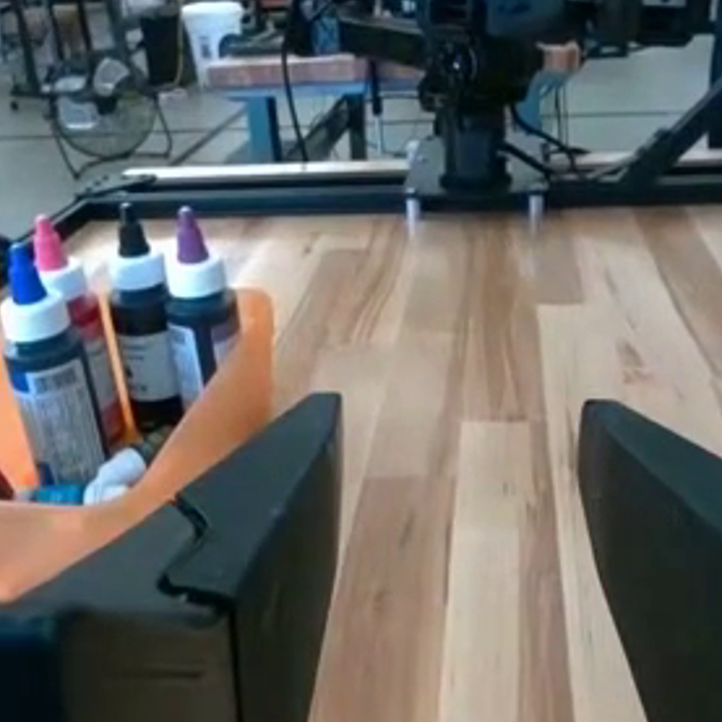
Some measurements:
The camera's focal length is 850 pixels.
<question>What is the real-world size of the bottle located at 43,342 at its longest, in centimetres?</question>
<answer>11.3 cm</answer>
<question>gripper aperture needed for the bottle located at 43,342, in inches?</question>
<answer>1.3 in</answer>
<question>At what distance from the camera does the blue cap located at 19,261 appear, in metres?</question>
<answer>0.364 m</answer>
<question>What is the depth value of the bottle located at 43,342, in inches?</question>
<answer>14.5 in</answer>
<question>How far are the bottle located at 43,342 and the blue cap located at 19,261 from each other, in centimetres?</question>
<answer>3.6 cm</answer>
